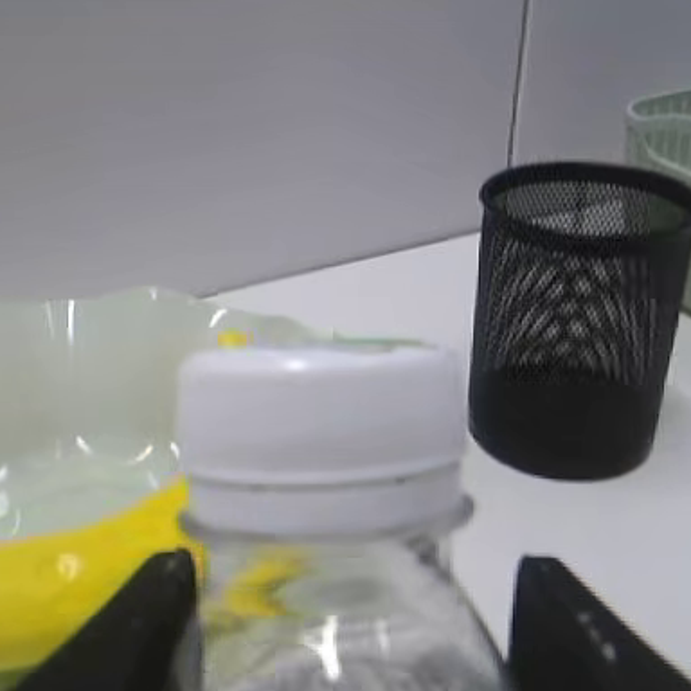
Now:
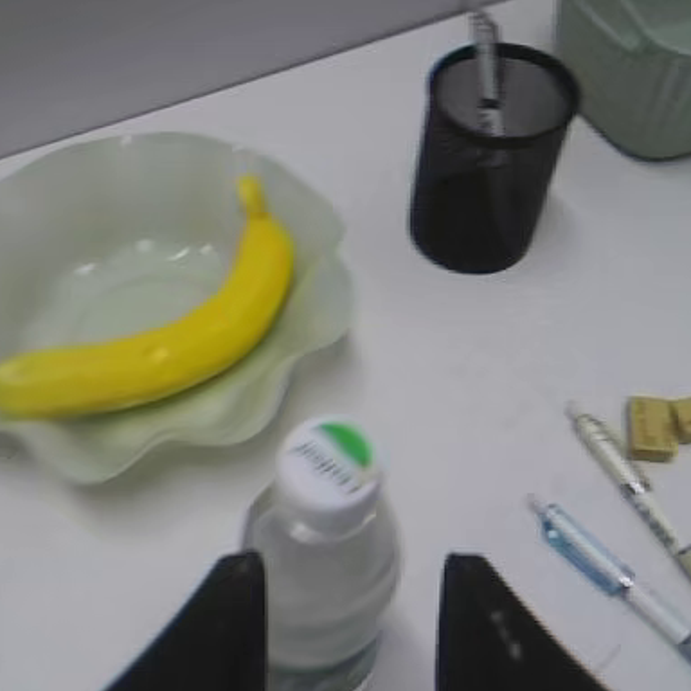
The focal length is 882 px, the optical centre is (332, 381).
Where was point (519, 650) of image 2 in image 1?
on the gripper
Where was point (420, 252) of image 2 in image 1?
[492, 456]
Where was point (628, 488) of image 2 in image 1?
out of view
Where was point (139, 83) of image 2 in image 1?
[114, 277]
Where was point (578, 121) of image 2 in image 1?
[676, 315]
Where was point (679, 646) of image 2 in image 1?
out of view
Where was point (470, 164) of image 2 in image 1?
[561, 292]
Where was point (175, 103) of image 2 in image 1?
hidden
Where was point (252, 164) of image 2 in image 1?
[246, 325]
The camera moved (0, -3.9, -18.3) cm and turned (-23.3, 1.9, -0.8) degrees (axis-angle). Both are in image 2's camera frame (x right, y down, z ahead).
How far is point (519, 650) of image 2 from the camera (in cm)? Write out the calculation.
Same point in image 1: it moves with the camera, so can't triangulate
Depth ≈ 9.1 cm
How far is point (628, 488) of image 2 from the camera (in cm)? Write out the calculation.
Same point in image 1: out of view, so can't triangulate
Depth ≈ 43.4 cm
